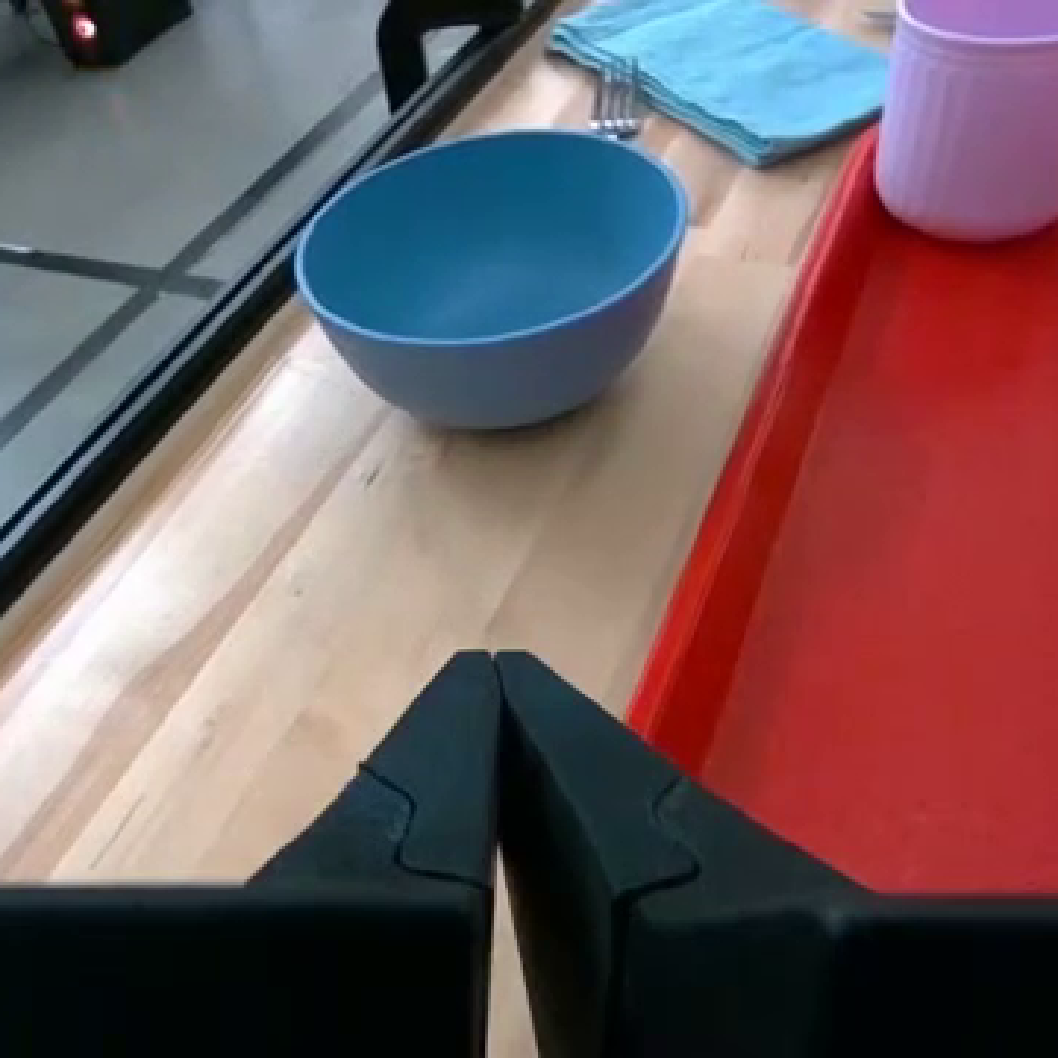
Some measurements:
Question: Could a parallel gripper set to 6.4 cm close around the empty blue bowl near (492, 271)?
Answer: No

Question: closest to cam between the folded teal cloth near (727, 60) and the mug near (1000, 110)?
Answer: mug

